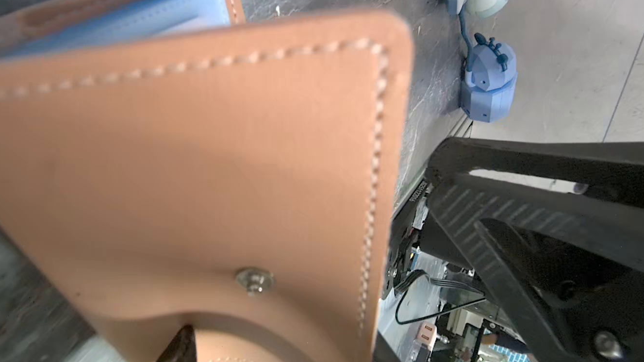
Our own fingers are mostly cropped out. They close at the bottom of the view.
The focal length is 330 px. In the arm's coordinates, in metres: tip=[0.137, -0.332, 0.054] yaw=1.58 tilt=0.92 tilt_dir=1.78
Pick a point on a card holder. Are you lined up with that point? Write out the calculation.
Card holder: pixel (272, 127)
Going straight down, the gripper lands at: (275, 346)
Error right in the picture ≈ -0.021 m
Error up in the picture ≈ 0.066 m
Picture right, in the arm's axes = (cos(yaw), sin(yaw)) = (cos(1.58), sin(1.58)) = (-0.009, 1.000)
Picture up, in the arm's axes = (-sin(yaw), cos(yaw)) = (-1.000, -0.009)
Move = error right · picture right + error up · picture up = -0.021 · (-0.009, 1.000) + 0.066 · (-1.000, -0.009) = (-0.066, -0.022) m
Target = tip + move = (0.137, -0.332) + (-0.066, -0.022) = (0.071, -0.354) m
Distance to move = √((-0.066)² + (-0.022)²) = 0.070 m
Lined up (within 0.02 m)? 0.070 ≥ 0.02, so no
